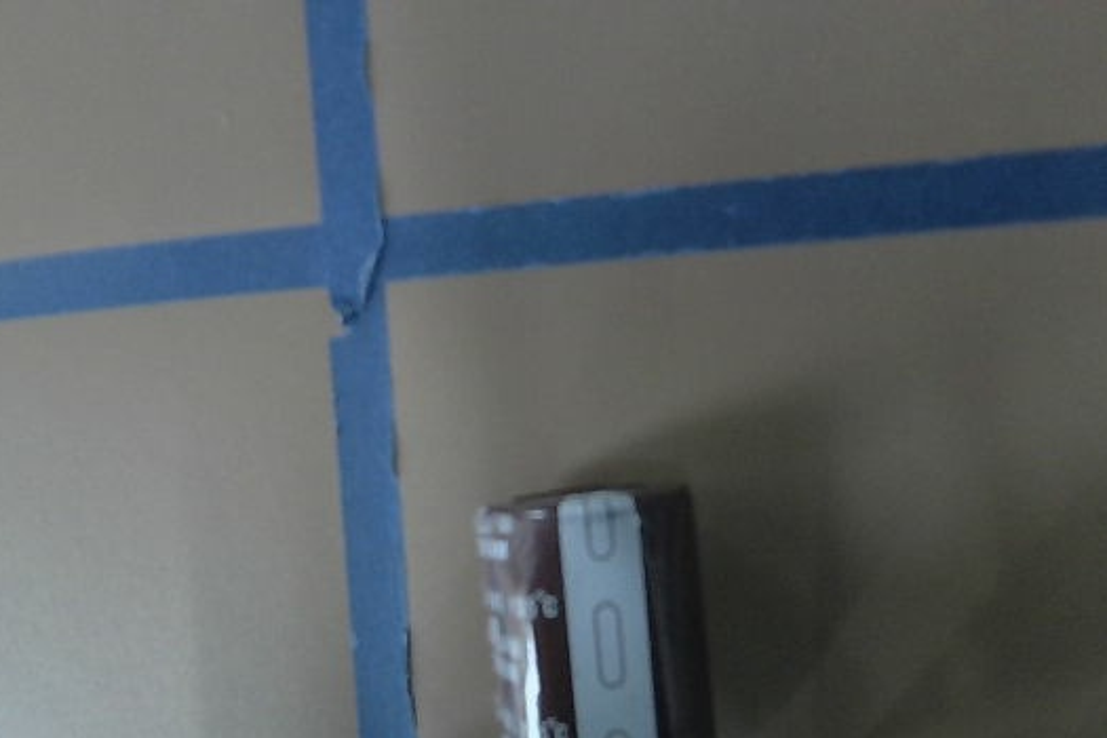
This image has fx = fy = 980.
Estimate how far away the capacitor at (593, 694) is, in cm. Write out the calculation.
True size: about 2.8 cm
Endpoints: (497, 705), (709, 681)
Size in pixels = sqrt((709 - 497)^2 + (705 - 681)^2) = 213 px
Distance = focal length * true size / size in pixels = 980 * 2.8 / 213 = 12.9 cm
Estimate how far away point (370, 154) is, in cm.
15.2
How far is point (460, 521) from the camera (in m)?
0.154
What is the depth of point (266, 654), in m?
0.162
